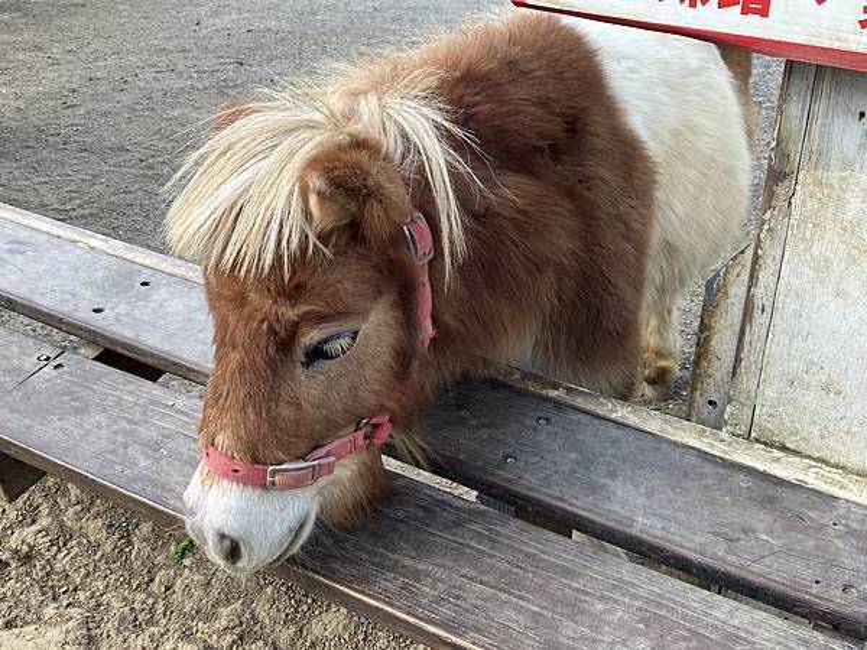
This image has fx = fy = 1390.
I'd like to know the width of the brown and white pony near (506, 218). Use a full sentence.
Width-wise, the brown and white pony near (506, 218) comes in at 0.40 meters.
Looking at this photo, what's the depth of the halter buckle near (289, 470)? Use a full sentence.
The picture puts the halter buckle near (289, 470) at a depth of 1.22 meters.
What's your best estimate of how long the halter buckle near (289, 470) is? Use a full sentence.
Judging from the image, the halter buckle near (289, 470) is about 0.05 meters long.
how wide the halter buckle near (289, 470) is? Use a full sentence.
The span of the halter buckle near (289, 470) from edge to edge is 0.03 meters.
